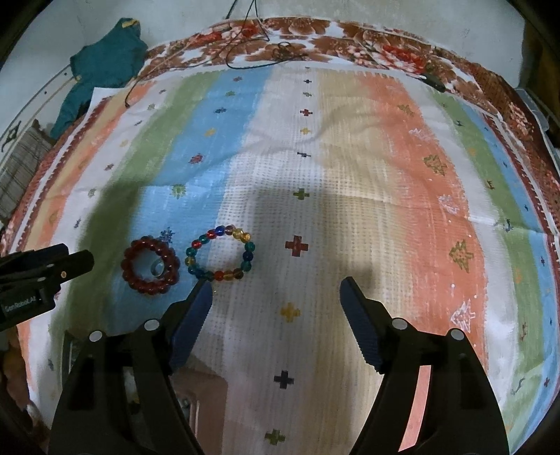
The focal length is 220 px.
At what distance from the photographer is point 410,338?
0.064 m

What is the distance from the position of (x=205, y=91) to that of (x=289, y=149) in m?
0.265

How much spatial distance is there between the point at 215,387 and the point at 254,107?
36.9cm

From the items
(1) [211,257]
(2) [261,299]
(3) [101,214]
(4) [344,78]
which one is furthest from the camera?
(4) [344,78]

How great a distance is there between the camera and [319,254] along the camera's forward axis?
18.6 centimetres

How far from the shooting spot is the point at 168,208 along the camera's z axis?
0.222 metres

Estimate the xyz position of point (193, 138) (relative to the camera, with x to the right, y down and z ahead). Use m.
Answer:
(-0.128, -0.134, 0.281)

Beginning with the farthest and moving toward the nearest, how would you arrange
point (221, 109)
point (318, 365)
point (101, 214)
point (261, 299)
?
1. point (221, 109)
2. point (101, 214)
3. point (261, 299)
4. point (318, 365)

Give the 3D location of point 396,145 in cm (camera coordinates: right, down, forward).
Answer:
(16.0, -11.5, 24.9)

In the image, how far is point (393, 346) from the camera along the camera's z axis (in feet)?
0.210

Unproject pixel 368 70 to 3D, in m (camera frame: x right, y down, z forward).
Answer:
(0.213, -0.378, 0.380)

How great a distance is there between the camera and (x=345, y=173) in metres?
0.225

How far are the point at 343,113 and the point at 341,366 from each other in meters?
0.323

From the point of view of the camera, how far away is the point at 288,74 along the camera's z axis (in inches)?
14.35

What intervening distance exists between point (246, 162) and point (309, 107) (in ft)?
0.505

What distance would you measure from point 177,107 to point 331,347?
44.3cm

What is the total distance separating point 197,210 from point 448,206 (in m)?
0.294

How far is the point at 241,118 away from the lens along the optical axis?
29.2 cm

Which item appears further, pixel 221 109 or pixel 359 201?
pixel 221 109

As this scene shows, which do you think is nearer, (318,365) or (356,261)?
(318,365)

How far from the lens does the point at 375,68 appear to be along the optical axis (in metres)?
0.392

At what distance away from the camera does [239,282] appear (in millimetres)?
180

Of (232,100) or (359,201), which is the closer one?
(359,201)
